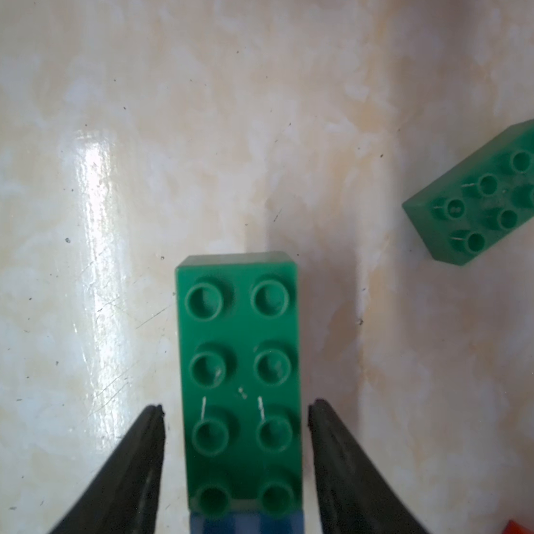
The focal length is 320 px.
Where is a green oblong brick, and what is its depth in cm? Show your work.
Position in the image: (241, 355)
Opposite edges: (182, 397), (300, 394)
Apparent size = √((300 - 182)² + (397 - 394)²) = 118 px
Physical size ≈ 3.2 cm
Depth = focal length × physical size / apparent size = 320 × 3.2 / 118 = 8.7 cm
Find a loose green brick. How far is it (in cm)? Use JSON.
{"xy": [495, 191], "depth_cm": 13.5}
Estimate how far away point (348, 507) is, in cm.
6.7
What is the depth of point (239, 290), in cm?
8.2
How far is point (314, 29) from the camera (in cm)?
15.3
